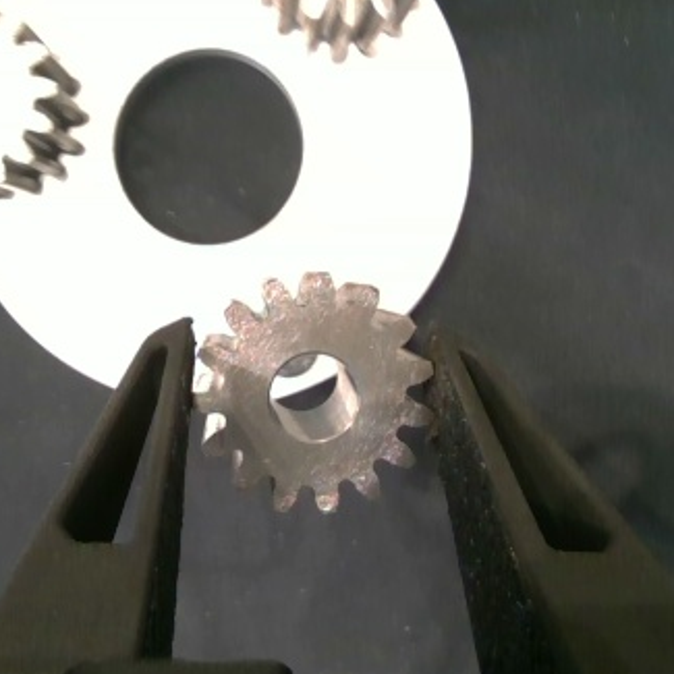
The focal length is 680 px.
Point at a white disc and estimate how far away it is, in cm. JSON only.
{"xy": [96, 281], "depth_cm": 18.4}
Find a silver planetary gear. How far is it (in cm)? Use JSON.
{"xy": [359, 23], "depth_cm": 16.5}
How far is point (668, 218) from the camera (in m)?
0.19
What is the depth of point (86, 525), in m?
0.08
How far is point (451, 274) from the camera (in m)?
0.19
